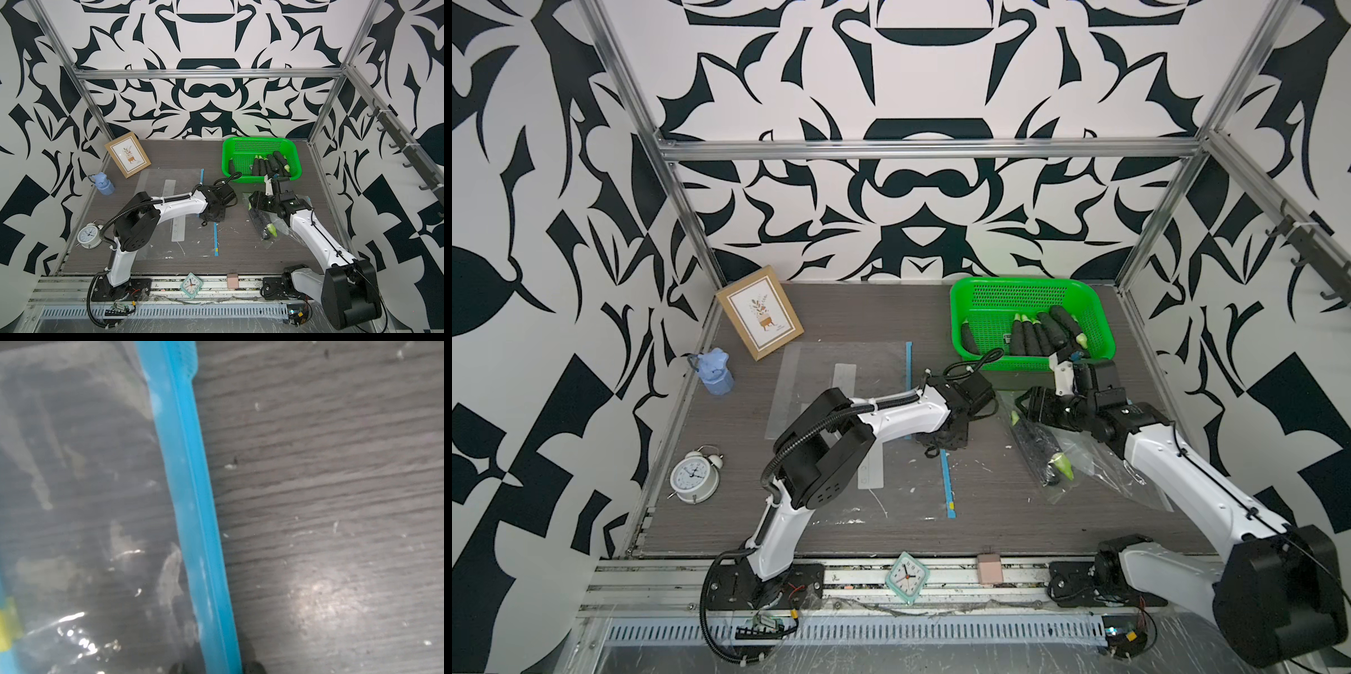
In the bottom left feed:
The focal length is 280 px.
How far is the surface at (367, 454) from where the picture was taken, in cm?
7.8 centimeters

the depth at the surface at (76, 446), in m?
0.074 meters

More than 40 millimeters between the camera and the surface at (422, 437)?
yep

